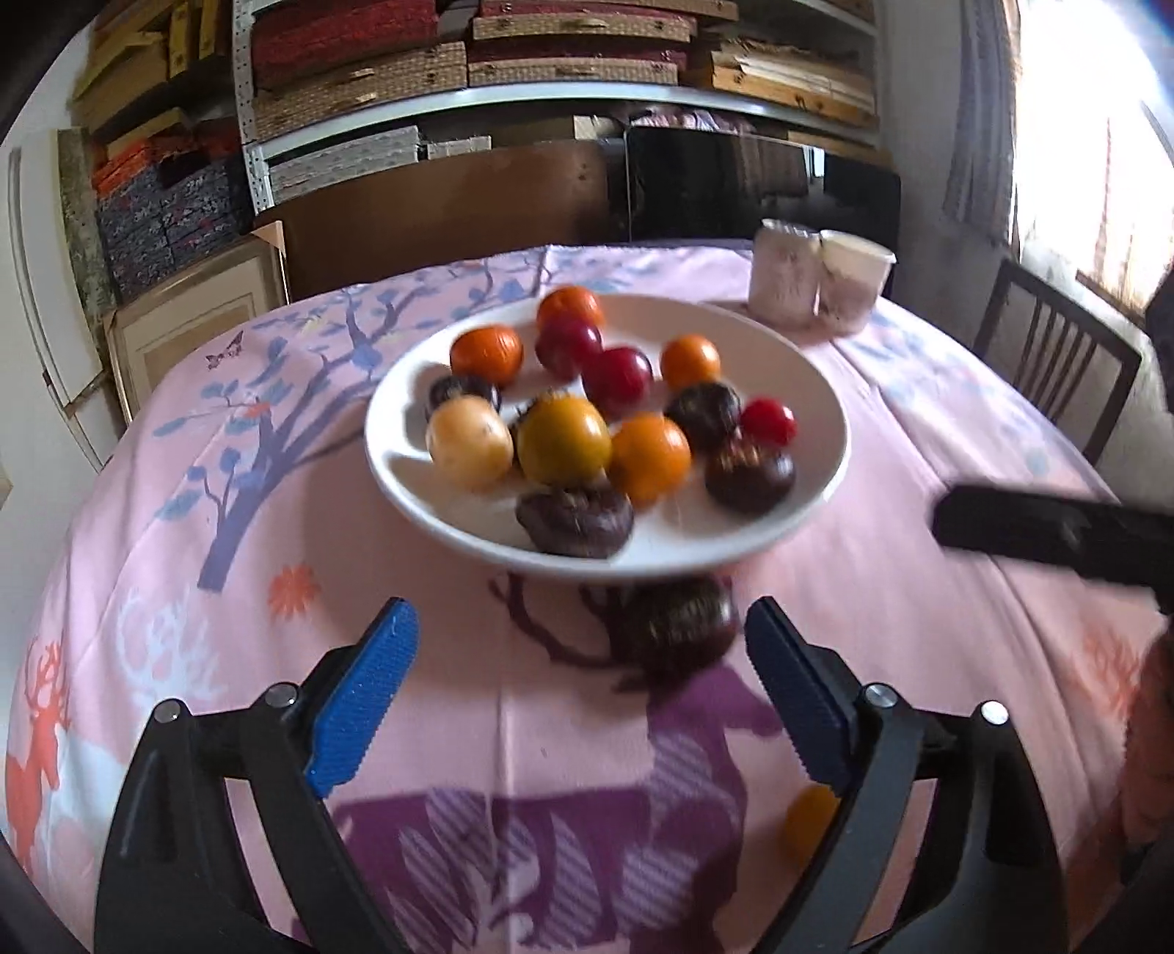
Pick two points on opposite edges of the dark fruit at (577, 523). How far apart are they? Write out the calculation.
True size ~ 4.1 cm
Edges: (522, 526), (633, 522)
Size in pixels = sqrt((633 - 522)**2 + (526 - 522)**2) = 111 px
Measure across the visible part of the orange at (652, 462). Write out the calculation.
True size ~ 3.4 cm
Edges: (619, 429), (676, 486)
Size in pixels = sqrt((676 - 619)**2 + (486 - 429)**2) = 81 px
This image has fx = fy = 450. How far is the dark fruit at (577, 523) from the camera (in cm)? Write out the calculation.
Distance from the camera = focal length * true size / size in pixels = 450 * 4.1 / 111 = 16.6 cm
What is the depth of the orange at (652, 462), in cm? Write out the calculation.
Distance from the camera = focal length * true size / size in pixels = 450 * 3.4 / 81 = 18.9 cm
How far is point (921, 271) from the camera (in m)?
1.070
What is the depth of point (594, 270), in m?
0.450
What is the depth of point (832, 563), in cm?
18.1
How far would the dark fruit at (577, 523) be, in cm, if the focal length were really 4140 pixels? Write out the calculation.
Distance from the camera = focal length * true size / size in pixels = 4140 * 4.1 / 111 = 152.9 cm
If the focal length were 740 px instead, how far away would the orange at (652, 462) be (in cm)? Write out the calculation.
Distance from the camera = focal length * true size / size in pixels = 740 * 3.4 / 81 = 31.1 cm
